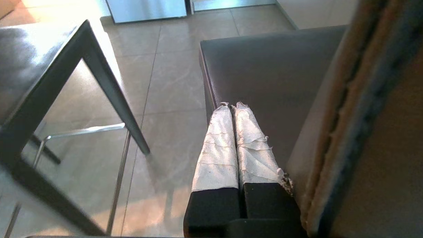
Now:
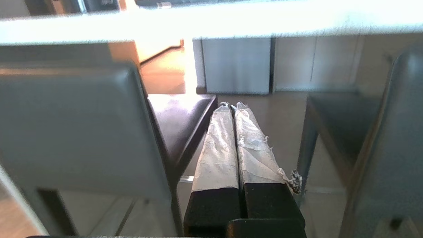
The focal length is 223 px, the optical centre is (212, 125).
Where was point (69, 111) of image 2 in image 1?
out of view
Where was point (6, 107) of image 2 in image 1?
out of view
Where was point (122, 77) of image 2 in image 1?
out of view
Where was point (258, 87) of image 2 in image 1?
[175, 9]
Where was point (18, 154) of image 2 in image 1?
out of view
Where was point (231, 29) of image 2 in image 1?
out of view
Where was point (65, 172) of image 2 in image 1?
out of view
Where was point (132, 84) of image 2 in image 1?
out of view
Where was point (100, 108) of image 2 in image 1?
out of view
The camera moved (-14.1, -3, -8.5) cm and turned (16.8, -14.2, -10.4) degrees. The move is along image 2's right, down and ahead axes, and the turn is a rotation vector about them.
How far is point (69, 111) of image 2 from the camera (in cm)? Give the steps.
In image 1: out of view, so can't triangulate
Depth ≈ 32.8 cm
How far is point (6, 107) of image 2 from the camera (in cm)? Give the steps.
In image 1: out of view, so can't triangulate
Depth ≈ 35.2 cm
